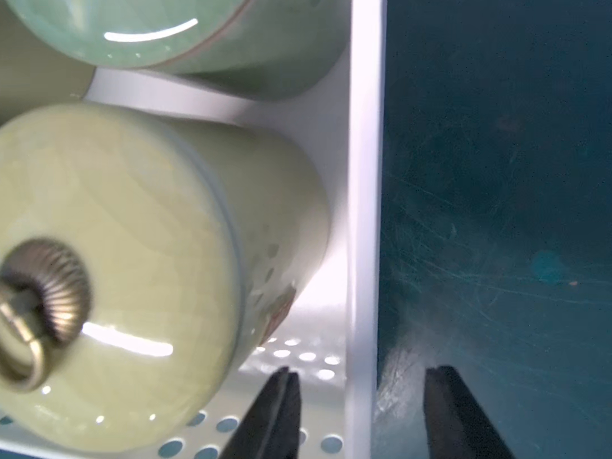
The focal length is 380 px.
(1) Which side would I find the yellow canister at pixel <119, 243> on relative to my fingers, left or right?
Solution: From what I can see, left.
